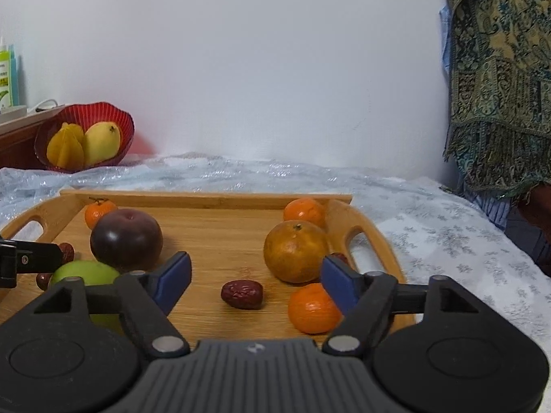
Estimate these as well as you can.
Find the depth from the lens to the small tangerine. Close to 0.178 meters.
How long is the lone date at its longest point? It's 0.032 meters long.
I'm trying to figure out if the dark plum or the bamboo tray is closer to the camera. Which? That would be the dark plum.
